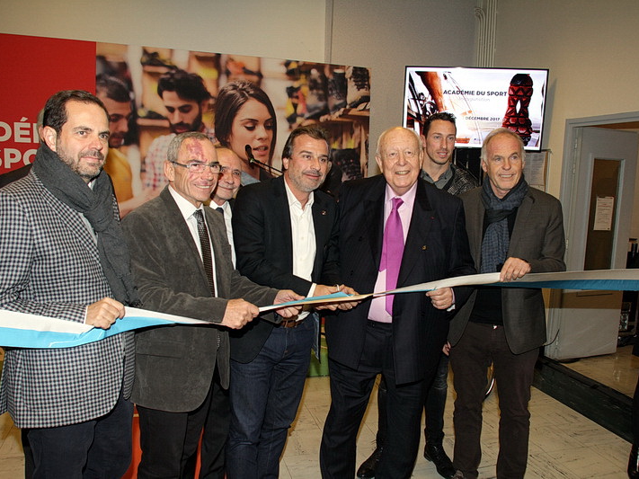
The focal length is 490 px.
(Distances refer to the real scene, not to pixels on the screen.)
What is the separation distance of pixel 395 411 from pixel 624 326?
5493mm

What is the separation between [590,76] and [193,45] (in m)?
4.25

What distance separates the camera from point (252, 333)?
2423mm

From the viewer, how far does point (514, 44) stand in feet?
19.6

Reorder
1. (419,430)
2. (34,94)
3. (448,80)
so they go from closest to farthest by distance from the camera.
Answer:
1. (419,430)
2. (34,94)
3. (448,80)

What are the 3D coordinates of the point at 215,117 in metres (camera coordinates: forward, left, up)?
(5.06, 1.07, 1.25)

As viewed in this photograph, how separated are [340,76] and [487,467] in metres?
4.00

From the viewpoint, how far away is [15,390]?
5.87 ft

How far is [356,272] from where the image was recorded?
2.51 metres

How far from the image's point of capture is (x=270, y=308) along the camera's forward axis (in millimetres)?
2250

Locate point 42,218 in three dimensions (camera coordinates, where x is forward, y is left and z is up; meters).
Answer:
(1.73, 0.97, 0.07)

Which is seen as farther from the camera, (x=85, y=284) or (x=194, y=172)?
(x=194, y=172)

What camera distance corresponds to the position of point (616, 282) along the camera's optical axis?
8.87 feet

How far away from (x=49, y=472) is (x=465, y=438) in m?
2.17

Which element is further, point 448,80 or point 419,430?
point 448,80

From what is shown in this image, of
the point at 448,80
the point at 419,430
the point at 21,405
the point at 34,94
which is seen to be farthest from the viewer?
the point at 448,80

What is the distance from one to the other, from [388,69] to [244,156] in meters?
2.25

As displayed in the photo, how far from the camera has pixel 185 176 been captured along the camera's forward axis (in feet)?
7.22

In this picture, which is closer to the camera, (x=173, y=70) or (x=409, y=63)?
(x=173, y=70)

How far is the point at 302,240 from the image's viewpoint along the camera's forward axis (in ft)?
8.33

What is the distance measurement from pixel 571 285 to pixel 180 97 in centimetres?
391

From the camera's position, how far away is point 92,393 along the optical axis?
1.88 meters

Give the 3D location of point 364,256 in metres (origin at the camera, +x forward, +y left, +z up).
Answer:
(2.51, -0.23, -0.09)
